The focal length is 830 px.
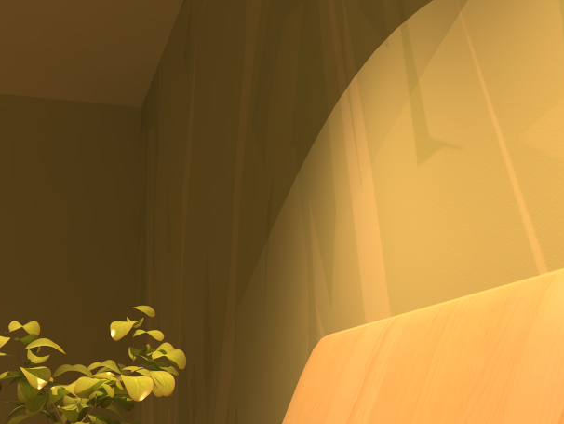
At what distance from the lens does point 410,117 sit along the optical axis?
50.3 inches

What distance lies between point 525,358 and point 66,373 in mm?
3506

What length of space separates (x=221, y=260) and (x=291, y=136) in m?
0.67

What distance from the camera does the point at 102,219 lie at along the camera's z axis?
4.21m

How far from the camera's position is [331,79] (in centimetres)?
162

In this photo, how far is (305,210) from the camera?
5.64ft

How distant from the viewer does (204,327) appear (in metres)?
2.58

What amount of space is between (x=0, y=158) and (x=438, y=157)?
133 inches

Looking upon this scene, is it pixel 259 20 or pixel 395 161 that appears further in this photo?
pixel 259 20

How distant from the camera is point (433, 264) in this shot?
1175 millimetres

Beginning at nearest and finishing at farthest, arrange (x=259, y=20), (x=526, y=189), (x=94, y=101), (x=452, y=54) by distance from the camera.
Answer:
(x=526, y=189), (x=452, y=54), (x=259, y=20), (x=94, y=101)

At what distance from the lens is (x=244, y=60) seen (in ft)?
7.56

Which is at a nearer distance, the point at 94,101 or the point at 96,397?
the point at 96,397

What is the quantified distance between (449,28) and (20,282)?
3.27 meters

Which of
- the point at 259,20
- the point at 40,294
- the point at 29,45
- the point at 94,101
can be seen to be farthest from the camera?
the point at 94,101

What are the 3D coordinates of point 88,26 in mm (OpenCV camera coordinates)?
(-826, -791, 3526)

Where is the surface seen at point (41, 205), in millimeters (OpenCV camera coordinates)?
(-1221, -34, 4132)

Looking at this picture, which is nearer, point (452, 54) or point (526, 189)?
point (526, 189)

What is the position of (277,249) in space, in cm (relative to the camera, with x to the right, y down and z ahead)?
(-1, 9, 189)

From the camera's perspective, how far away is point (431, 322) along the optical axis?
39.9 inches

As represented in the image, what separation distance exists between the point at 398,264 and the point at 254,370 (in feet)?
2.70

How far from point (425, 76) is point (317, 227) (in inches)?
19.0

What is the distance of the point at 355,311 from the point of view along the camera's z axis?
56.3 inches
